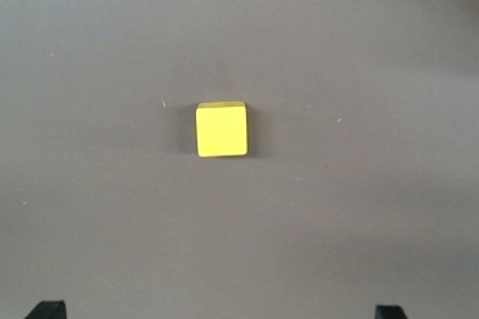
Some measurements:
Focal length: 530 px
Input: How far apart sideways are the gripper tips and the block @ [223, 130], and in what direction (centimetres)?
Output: 2.2 left
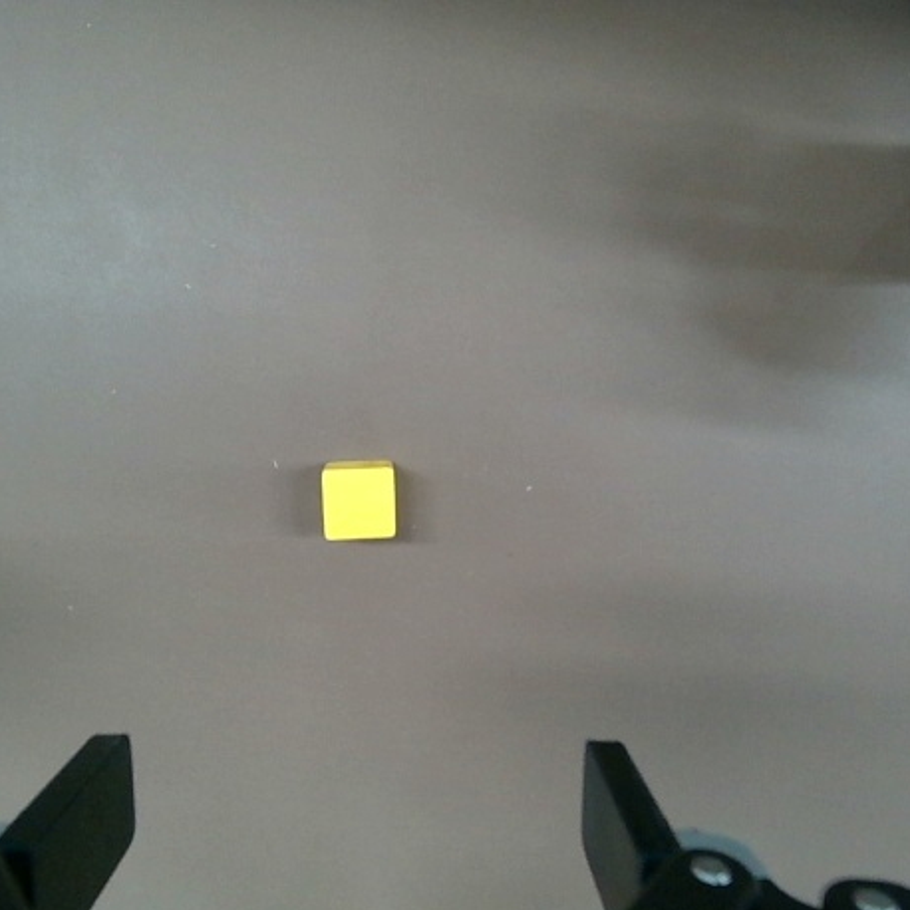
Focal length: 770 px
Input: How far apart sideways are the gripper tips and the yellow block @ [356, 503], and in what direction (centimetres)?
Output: 2.7 left
